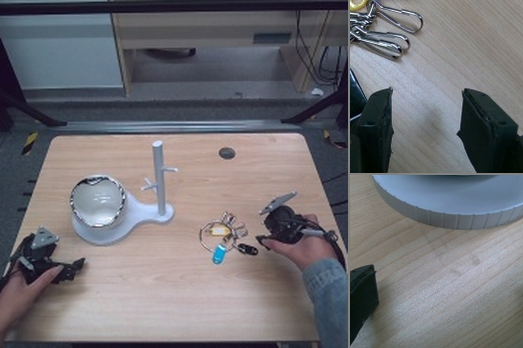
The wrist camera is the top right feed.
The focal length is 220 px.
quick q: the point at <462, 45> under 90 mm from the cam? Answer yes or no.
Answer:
No.
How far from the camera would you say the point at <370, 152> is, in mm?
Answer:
Approx. 70 mm.
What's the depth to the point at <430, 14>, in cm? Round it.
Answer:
Approx. 15 cm.
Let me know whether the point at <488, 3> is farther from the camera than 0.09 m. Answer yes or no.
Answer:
Yes.
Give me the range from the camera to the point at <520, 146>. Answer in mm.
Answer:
Approx. 71 mm.
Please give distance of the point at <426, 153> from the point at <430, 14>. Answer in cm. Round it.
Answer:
Approx. 9 cm.
